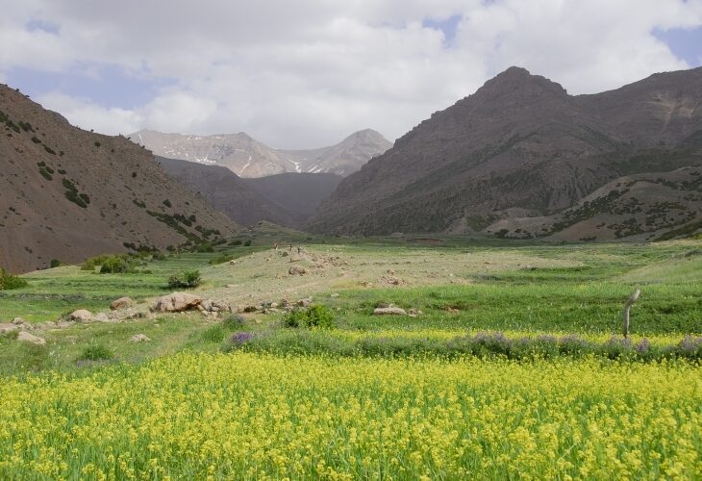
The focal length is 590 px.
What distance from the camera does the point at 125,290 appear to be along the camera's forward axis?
4244cm

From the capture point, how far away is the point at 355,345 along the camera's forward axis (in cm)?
1891

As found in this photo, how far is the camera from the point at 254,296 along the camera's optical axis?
3559 cm

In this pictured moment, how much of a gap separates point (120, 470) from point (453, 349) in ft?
41.0

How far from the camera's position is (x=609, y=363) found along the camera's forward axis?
15258 millimetres

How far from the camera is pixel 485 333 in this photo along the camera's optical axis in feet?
61.6

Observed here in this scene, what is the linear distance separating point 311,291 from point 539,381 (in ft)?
84.3

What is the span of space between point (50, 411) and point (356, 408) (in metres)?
5.15

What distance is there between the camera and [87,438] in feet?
26.7

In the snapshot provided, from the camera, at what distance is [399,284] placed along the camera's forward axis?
38656 millimetres

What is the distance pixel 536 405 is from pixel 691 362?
840 centimetres

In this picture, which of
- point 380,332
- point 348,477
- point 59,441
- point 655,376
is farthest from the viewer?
point 380,332

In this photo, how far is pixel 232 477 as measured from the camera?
6293mm

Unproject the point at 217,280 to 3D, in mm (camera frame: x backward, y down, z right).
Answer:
(-46188, 3123, -10422)

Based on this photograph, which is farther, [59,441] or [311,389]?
[311,389]

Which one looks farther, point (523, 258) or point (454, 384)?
point (523, 258)

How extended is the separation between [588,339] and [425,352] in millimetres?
5174

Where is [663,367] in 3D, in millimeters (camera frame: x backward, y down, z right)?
(-13531, 2899, 7154)

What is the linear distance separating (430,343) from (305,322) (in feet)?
25.2

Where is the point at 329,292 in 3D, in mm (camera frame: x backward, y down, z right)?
(-34656, 3077, -1270)

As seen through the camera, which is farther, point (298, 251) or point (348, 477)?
point (298, 251)

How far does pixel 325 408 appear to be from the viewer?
31.7 feet

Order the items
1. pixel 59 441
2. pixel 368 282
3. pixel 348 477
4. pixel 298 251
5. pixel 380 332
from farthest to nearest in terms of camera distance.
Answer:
pixel 298 251, pixel 368 282, pixel 380 332, pixel 59 441, pixel 348 477
